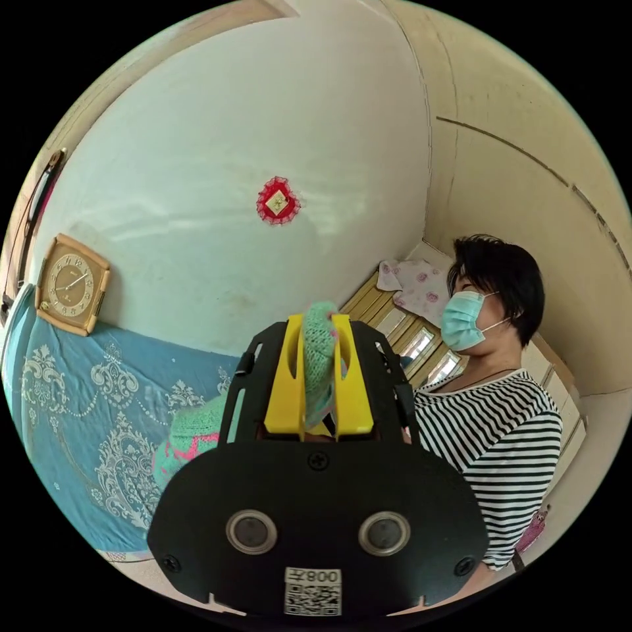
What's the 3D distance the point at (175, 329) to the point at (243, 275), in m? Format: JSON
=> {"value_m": 0.577}
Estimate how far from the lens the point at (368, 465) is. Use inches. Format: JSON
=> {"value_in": 1.8}
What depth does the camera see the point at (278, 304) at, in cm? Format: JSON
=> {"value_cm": 153.8}
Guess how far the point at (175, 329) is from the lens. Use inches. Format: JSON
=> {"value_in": 38.7}
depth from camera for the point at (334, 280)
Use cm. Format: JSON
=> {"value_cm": 186.7}
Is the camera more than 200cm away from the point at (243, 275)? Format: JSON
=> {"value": false}
